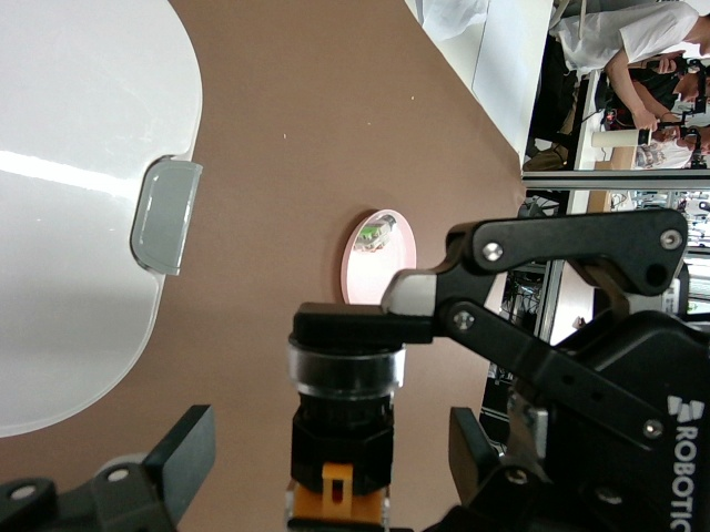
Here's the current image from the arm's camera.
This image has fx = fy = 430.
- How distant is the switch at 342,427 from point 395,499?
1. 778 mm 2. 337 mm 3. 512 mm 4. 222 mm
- 1. 778 mm
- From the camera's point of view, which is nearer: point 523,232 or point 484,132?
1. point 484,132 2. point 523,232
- 2. point 523,232
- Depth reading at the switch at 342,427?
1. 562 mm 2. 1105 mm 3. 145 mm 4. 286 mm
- 3. 145 mm
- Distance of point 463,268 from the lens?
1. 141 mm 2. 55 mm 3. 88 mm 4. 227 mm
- 1. 141 mm
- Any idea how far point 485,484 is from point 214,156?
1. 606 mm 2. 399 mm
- 2. 399 mm
